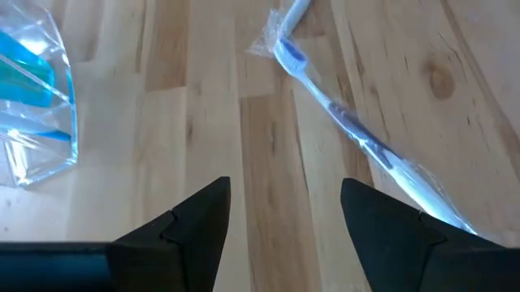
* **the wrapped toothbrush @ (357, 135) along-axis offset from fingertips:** 0.08 m
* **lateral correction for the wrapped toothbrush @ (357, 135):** Right
